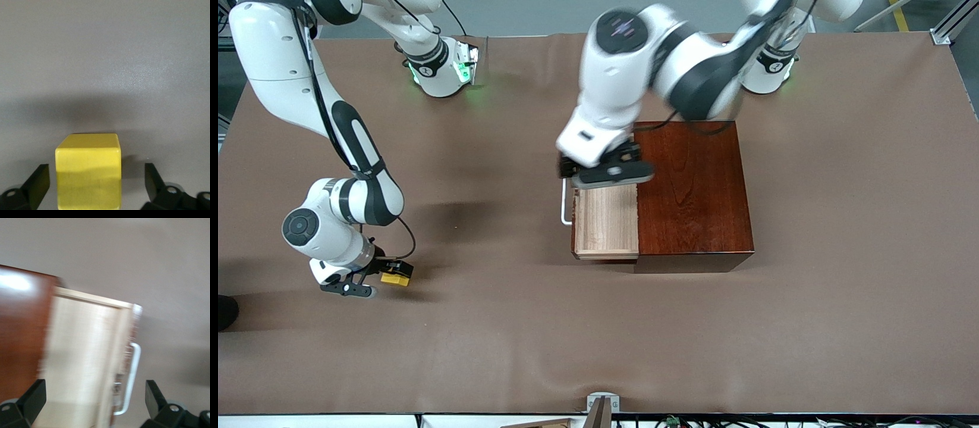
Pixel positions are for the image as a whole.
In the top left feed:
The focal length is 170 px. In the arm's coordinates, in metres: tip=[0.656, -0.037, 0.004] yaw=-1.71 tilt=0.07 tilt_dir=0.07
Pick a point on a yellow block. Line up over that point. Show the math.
Yellow block: pixel (89, 171)
Where the gripper would land: (97, 167)
Error right in the picture ≈ -0.004 m
Error up in the picture ≈ 0.012 m, ignoring height (the point only appears below the landing spot because of the viewpoint)
Picture right, in the arm's axes = (cos(yaw), sin(yaw)) = (cos(-1.71), sin(-1.71)) = (-0.139, -0.990)
Picture up, in the arm's axes = (-sin(yaw), cos(yaw)) = (0.990, -0.139)
Move = error right × picture right + error up × picture up = -0.004 × (-0.139, -0.990) + 0.012 × (0.990, -0.139) = (0.012, 0.002) m
Target = tip + move = (0.656, -0.037) + (0.012, 0.002) = (0.668, -0.035) m
Distance to move = √(0.012² + 0.002²) = 0.012 m
Lined up to begin with (within 0.02 m)? 0.012 < 0.02, so yes
